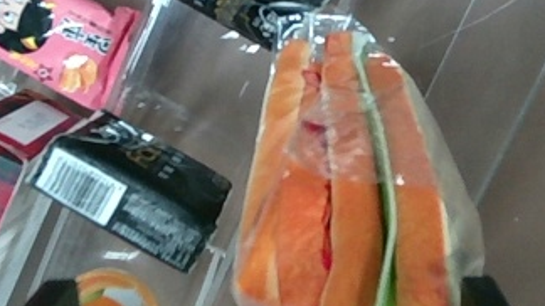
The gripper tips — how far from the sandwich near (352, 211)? About 26 mm.
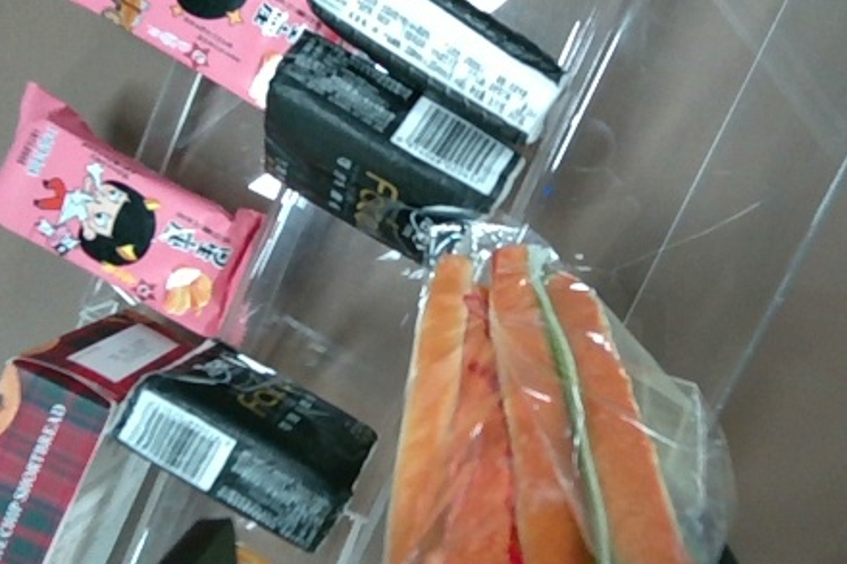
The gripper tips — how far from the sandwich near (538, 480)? About 37 mm.
